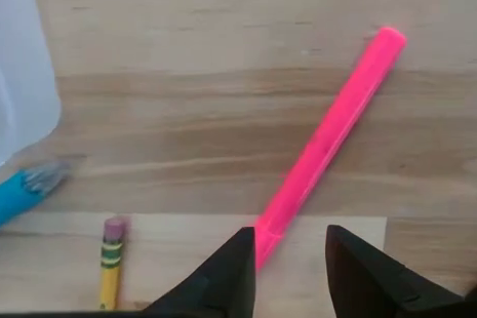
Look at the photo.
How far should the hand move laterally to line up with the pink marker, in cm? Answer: Right by 1.3 centimetres.
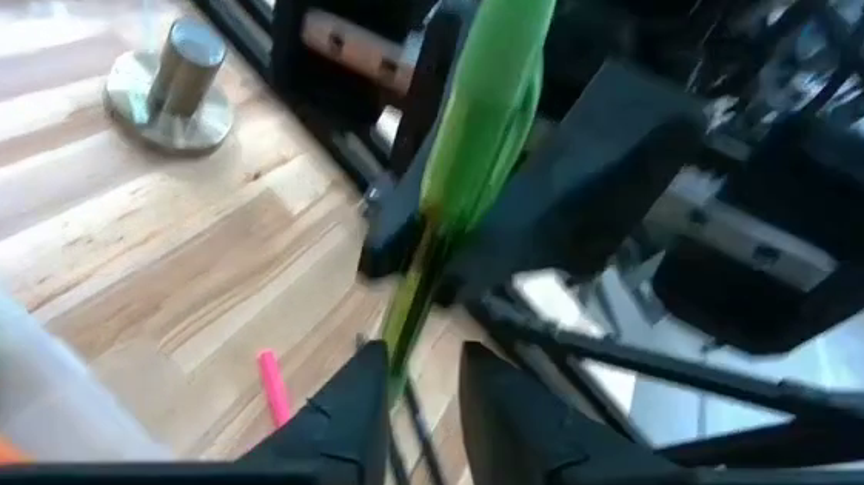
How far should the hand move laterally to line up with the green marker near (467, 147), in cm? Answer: Right by 0.4 centimetres.
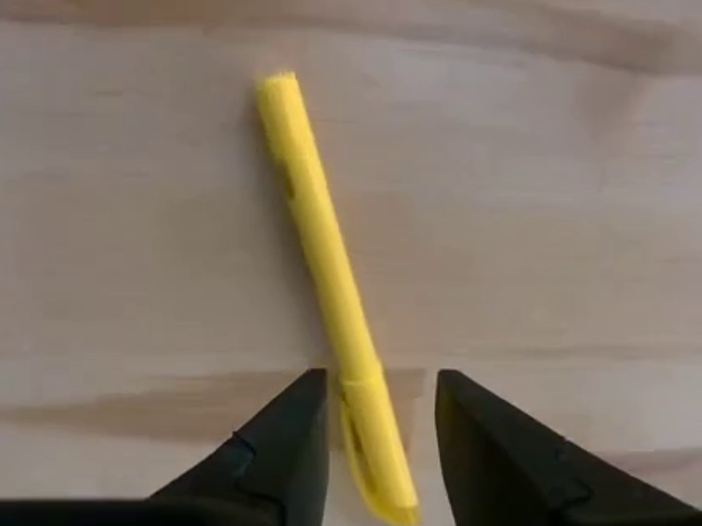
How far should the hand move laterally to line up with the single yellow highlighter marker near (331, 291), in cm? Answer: Left by 1.2 centimetres.
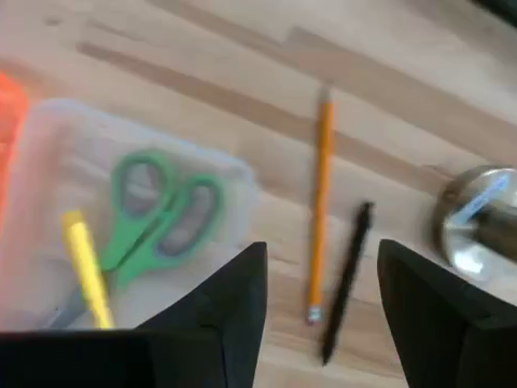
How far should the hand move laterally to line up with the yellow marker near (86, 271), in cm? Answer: Left by 14.4 centimetres.
